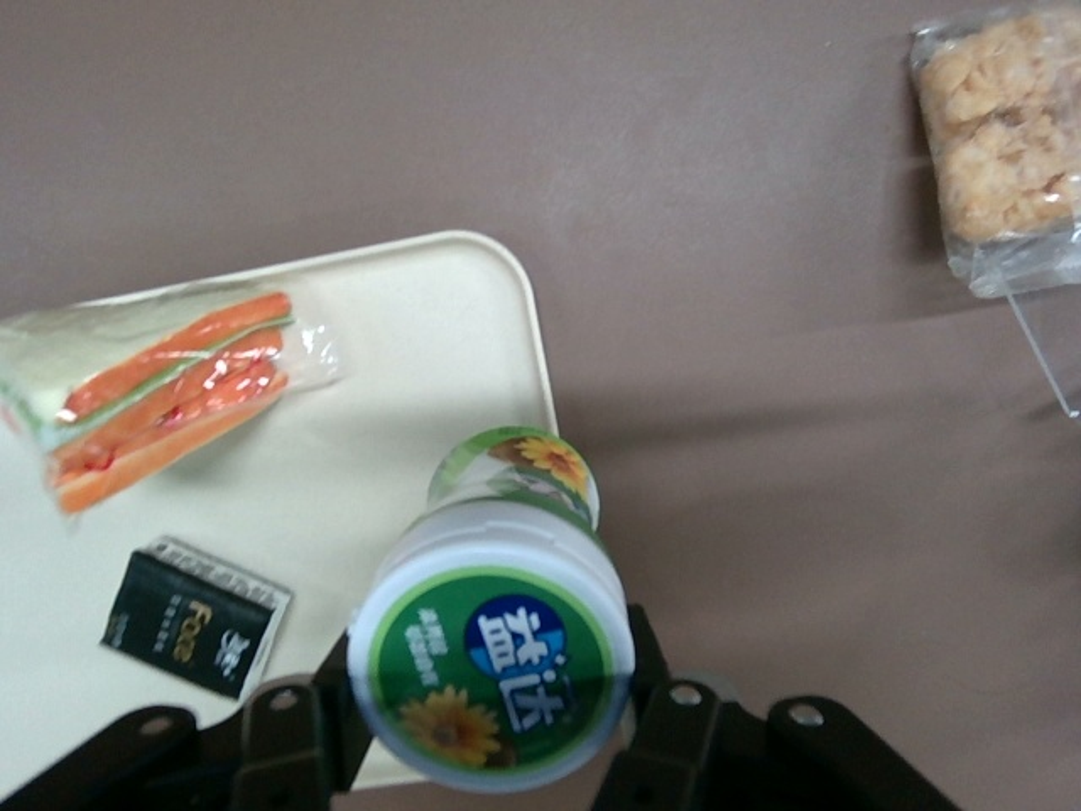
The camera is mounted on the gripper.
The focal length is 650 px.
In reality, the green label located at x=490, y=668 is 4.5 cm wide.
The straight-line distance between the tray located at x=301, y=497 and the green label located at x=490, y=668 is 23.0 cm.
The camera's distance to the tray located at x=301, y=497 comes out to 32.2 cm.
